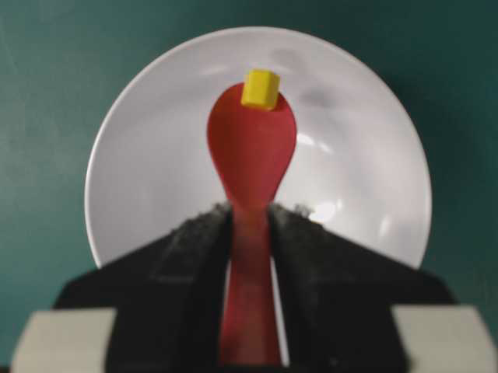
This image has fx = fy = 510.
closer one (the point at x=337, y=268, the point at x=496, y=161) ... point at x=337, y=268
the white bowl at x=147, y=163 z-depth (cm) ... 25.8
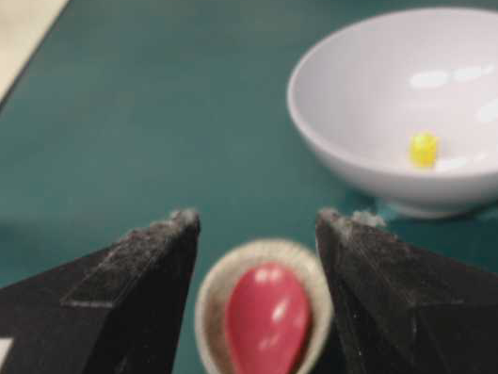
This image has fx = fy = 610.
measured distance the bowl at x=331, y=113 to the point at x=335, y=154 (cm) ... 8.8
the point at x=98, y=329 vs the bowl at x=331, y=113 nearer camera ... point at x=98, y=329
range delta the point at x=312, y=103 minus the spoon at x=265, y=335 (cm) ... 8.1
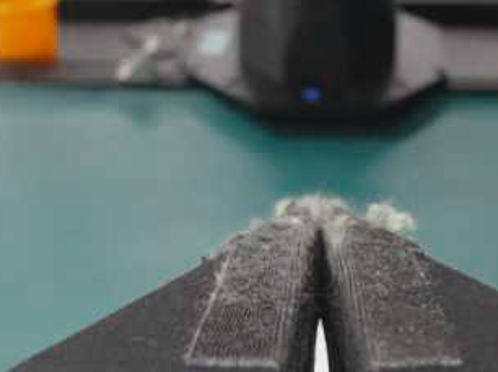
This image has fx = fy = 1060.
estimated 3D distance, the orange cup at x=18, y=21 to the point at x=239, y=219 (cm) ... 30.1
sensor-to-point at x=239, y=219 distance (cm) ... 67.3
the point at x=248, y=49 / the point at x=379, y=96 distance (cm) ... 11.2
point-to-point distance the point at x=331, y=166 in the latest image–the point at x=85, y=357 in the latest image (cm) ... 63.6
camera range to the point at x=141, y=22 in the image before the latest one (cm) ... 60.7
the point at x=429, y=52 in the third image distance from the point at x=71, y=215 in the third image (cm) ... 32.9
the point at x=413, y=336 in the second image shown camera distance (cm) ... 9.5
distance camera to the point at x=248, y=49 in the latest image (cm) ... 81.6
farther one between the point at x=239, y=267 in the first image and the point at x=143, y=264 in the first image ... point at x=239, y=267 in the first image
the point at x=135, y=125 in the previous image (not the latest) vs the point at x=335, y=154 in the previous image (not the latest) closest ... point at x=335, y=154 in the previous image (not the latest)
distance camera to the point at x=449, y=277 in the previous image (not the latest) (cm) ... 10.2
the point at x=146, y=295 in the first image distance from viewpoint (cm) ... 8.3
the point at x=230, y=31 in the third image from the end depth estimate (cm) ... 22.9
